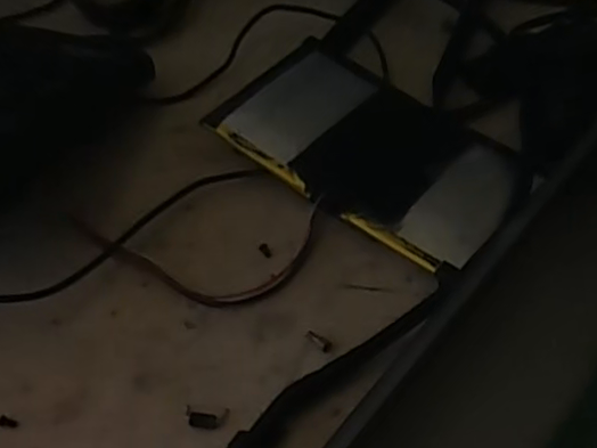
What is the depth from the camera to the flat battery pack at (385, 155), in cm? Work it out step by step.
Edge pixels: (253, 80), (498, 227)
Actual size across the view ≈ 13.2 cm
Size in the image = √((498 - 253)² + (227 - 80)²) = 286 px
Focal length ≈ 680 px
Distance = focal length · actual size / size in the image = 680 · 13.2 / 286 = 31.4 cm
